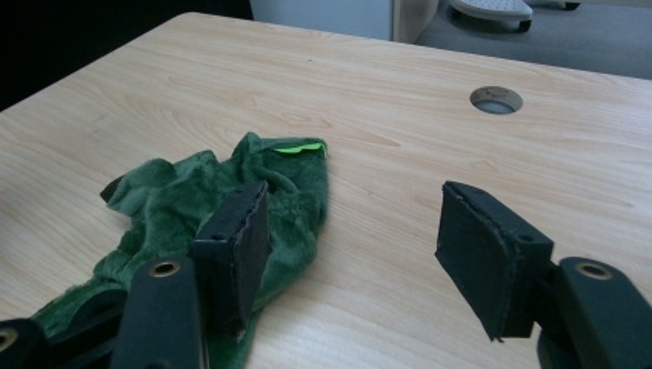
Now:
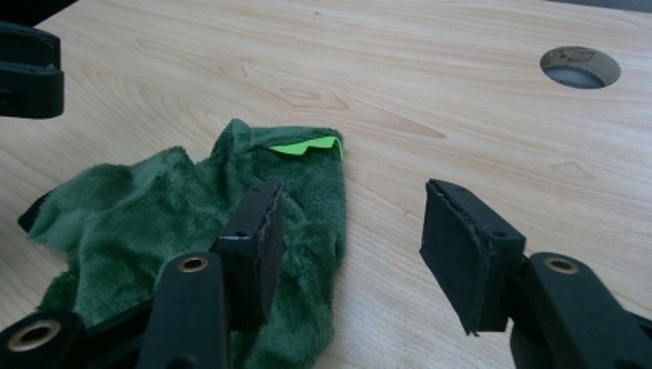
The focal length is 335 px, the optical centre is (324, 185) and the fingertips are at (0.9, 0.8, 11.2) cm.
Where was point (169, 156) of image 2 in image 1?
[203, 155]
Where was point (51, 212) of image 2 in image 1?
[125, 188]
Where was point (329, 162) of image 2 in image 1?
[316, 159]
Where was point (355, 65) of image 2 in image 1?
[338, 97]
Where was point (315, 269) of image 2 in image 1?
[304, 216]
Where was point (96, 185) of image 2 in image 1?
[154, 171]
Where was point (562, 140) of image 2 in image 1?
[479, 147]
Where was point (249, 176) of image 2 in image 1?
[261, 167]
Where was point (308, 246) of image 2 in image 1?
[302, 204]
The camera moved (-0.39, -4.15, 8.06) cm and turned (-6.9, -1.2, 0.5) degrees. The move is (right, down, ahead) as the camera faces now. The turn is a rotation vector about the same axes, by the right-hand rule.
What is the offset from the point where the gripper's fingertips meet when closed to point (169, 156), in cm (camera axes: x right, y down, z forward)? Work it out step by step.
Match in image 1: (203, 155)
Lens distortion: small
Without the rotation = (203, 155) rotated by (6.9, 1.2, -0.5) degrees = (208, 115)
Parallax in y = 115 - 156 = -41 px
Pixels from centre = 115 - 185 = -70 px
Depth = (focal length * move down - pixels from centre * move ahead) / parallax = (335 * (-4.15) - (-70) * 8.06) / (-41) = (-1390.25 - (-564.2)) / (-41) = -826.05 / (-41) = 20.1 cm
Right of the camera = (x - centre x) * depth / focal length = (169 - 324) * 20.1 / 335 = -9.3 cm
Down from the camera = (y - centre y) * depth / focal length = (156 - 185) * 20.1 / 335 = -1.7 cm
Offset = (right, down, depth) - fingertips = (-9.3, -1.7, 20.1) - (0.9, 0.8, 11.2) = (-10.2, -2.5, 8.9) cm
Would closing now pinch that exact spot? no
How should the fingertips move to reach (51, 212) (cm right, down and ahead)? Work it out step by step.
Match in image 1: (125, 188)
Lens distortion: small
Without the rotation = (125, 188) rotated by (6.9, 1.2, -0.5) degrees = (133, 149)
Parallax in x = 133 - 51 = 82 px
Pixels from centre = 133 - 324 = -191 px
Depth = (focal length * move right - pixels from centre * move ahead) / parallax = (335 * (-0.39) - (-191) * 8.06) / 82 = (-130.65 - (-1539.46)) / 82 = 1408.81 / 82 = 17.2 cm
Right of the camera: about -14.2 cm
Down from the camera: about 1.4 cm
Offset = (right, down, depth) - fingertips = (-14.2, 1.4, 17.2) - (0.9, 0.8, 11.2) = (-15.1, 0.6, 6.0) cm
Would closing now pinch that exact spot? no
